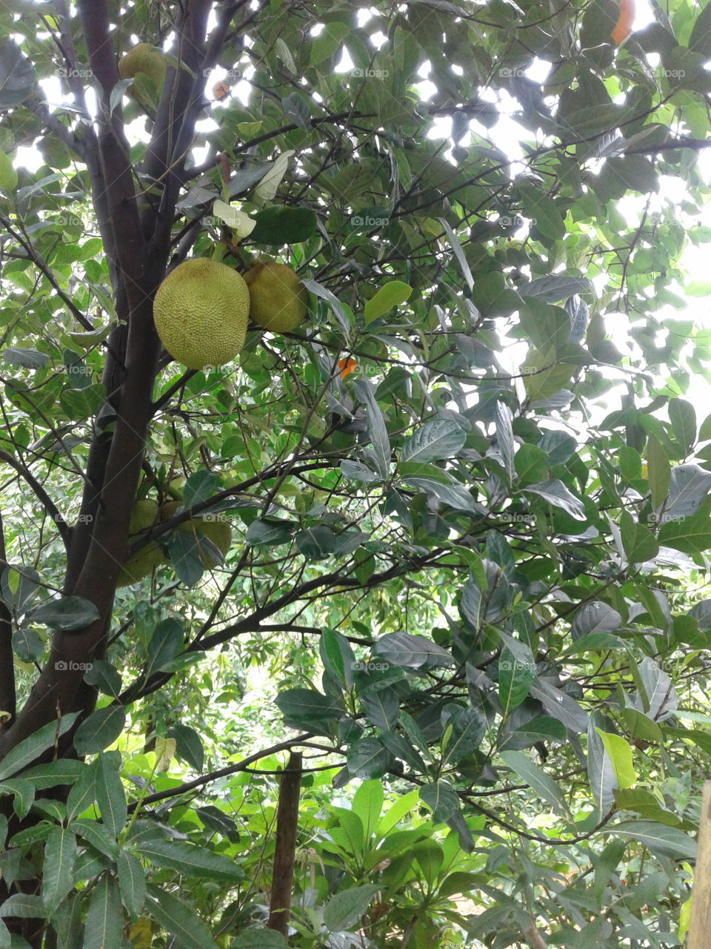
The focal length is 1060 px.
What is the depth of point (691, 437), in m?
2.434
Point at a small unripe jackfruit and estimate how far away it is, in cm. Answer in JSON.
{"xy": [202, 313], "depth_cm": 235.4}
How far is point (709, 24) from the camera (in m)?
2.346
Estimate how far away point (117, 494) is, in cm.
264.5
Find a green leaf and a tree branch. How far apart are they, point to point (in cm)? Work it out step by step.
Green leaf: pixel (190, 860), depth ≈ 218.6 cm
Tree branch: pixel (221, 772), depth ≈ 252.4 cm
Difference across the image ≈ 9.0 cm
Depth difference = 252.4 - 218.6 = 33.8 cm
Straight-line distance = √(difference across the image² + depth difference²) = √(9.0² + 33.8²) = 35.0 cm
